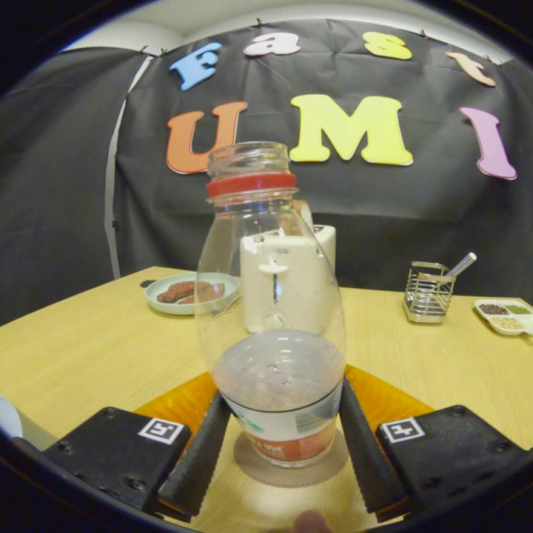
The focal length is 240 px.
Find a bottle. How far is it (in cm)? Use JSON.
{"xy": [271, 328], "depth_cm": 8.1}
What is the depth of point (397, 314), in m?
0.391
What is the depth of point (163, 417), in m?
0.078
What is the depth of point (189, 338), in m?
0.322
